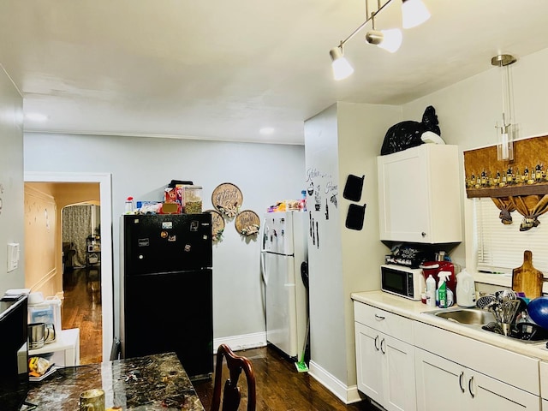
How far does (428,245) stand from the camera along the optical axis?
3.18m

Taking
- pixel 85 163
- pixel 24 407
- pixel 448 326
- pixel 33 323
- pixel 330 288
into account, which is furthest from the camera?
pixel 85 163

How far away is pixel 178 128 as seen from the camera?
404cm

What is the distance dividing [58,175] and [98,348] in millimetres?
2107

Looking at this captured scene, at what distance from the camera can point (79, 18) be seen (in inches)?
71.3

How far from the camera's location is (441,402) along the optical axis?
2289 millimetres

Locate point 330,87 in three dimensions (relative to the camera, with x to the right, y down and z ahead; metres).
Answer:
(0.40, -0.84, 2.86)

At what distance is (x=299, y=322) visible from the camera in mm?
4047

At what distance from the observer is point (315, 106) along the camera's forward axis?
10.9 feet

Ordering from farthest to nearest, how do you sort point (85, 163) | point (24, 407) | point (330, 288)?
point (85, 163) > point (330, 288) > point (24, 407)

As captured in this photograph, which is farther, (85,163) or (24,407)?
(85,163)

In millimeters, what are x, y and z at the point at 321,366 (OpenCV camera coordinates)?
(423, 1430, 3566)

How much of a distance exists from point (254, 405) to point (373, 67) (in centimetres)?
203

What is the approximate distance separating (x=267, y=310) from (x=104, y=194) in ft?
7.14

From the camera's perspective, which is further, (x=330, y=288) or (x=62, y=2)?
(x=330, y=288)

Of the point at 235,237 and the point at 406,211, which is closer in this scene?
the point at 406,211

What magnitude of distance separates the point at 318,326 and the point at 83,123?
284cm

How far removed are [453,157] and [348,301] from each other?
1.35 meters

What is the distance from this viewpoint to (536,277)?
7.55ft

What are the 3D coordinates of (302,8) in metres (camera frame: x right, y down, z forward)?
(0.13, -0.87, 1.76)

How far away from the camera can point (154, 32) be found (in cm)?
195

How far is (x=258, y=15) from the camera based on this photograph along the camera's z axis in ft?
5.97

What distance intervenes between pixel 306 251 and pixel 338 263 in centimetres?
90
